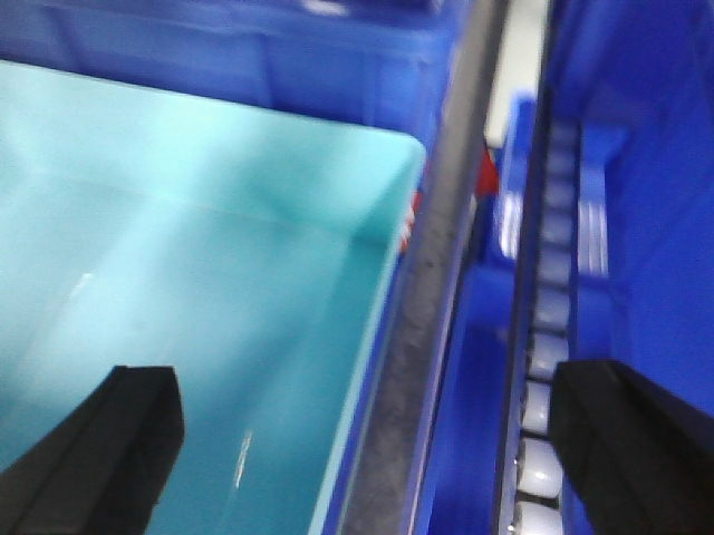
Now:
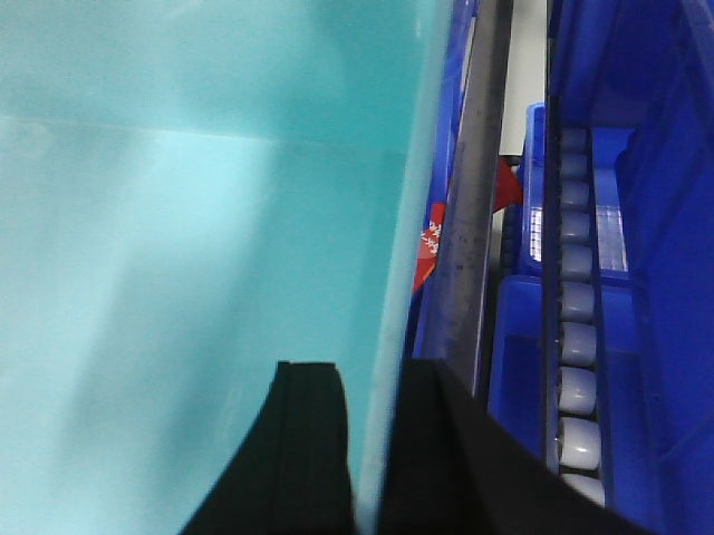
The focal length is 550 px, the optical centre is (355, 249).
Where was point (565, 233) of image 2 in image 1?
[545, 236]
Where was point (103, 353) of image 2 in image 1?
out of view
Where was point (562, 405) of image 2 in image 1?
[525, 424]
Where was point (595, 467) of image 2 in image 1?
[554, 496]
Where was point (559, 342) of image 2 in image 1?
[528, 354]
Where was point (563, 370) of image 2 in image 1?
[530, 385]
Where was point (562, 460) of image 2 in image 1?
[520, 486]
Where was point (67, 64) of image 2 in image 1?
out of view
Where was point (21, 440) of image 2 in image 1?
out of view
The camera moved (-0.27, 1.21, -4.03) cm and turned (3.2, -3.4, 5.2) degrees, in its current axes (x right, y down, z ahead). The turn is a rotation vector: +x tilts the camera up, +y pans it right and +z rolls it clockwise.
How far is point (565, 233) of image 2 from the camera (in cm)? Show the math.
In image 1: (545, 236)
Lens distortion: small
With the camera's turn undone = (545, 236) rotated by (-3.2, 3.4, -5.2) degrees = (582, 248)
Disparity in x = 582 - 565 = 17 px
Pixels from centre = 582 - 355 = 227 px
Depth = (focal length · move right - pixels from centre · move ahead) / disparity = (550 · (-0.27) - 227 · (-4.03)) / 17 = (-148.5 - (-914.81)) / 17 = 766.31 / 17 = 45.1 cm
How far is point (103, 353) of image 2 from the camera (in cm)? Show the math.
In image 1: out of view, so can't triangulate
Estimated depth ≈ 21.5 cm
